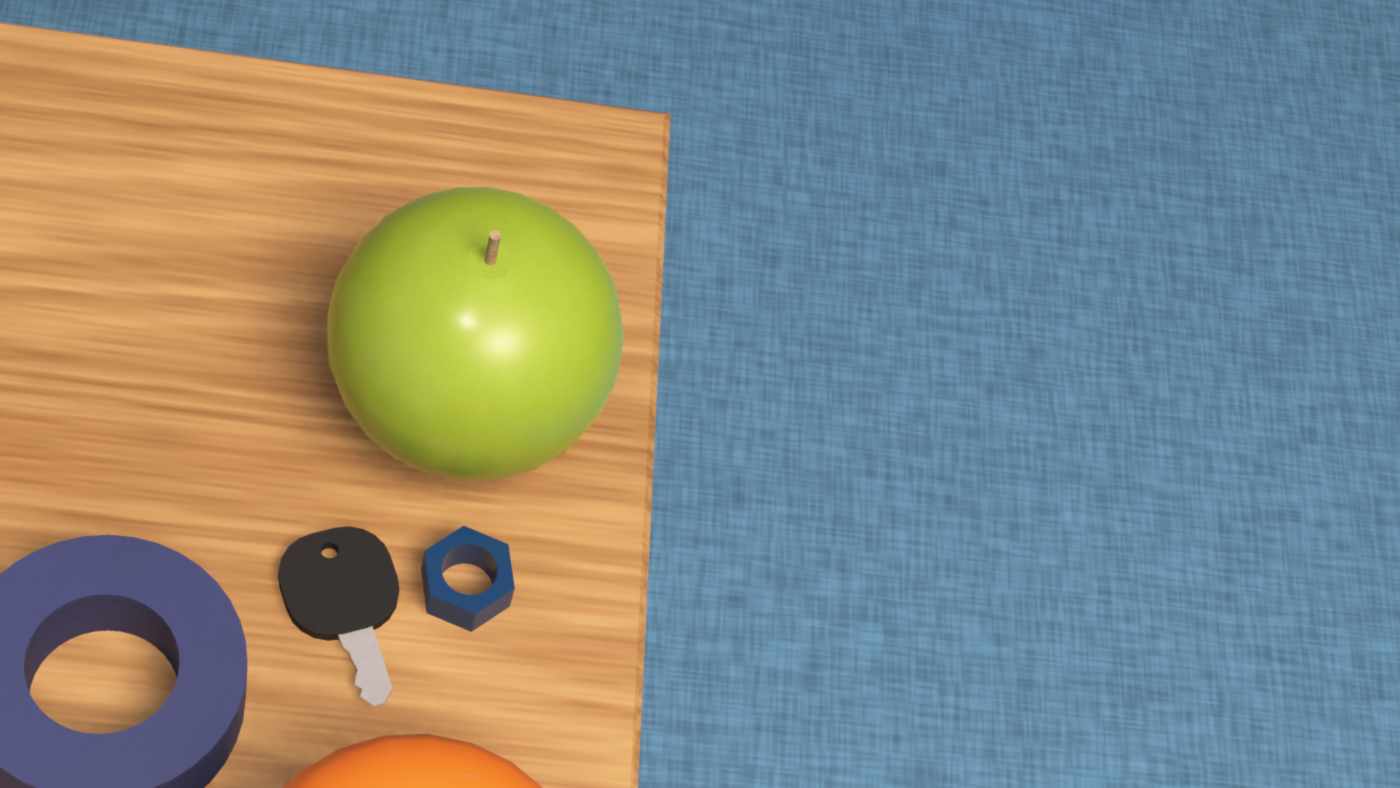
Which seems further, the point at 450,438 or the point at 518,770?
the point at 450,438

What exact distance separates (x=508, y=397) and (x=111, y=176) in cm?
13.5

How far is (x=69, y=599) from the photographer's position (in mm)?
523

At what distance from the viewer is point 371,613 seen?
1.809 feet

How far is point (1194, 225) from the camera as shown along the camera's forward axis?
5.857 ft

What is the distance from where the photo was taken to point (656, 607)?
1.554 metres

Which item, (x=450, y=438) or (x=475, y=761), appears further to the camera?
(x=450, y=438)

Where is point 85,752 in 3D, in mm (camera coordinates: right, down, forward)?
(-127, 74, 507)

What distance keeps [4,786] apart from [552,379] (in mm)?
143

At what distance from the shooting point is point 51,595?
523 millimetres

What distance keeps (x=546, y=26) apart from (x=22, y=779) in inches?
51.69

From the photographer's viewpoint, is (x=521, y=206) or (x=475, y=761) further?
(x=521, y=206)

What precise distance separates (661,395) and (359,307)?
43.19 inches

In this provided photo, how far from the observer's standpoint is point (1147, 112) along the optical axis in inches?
72.07

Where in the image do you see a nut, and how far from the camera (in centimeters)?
(475,554), 56.1 centimeters

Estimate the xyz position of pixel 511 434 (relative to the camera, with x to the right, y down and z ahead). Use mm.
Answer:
(-41, 9, 537)

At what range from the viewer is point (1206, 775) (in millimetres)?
1565

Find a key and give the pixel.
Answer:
[344, 599]

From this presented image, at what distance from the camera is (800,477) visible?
162.0 cm
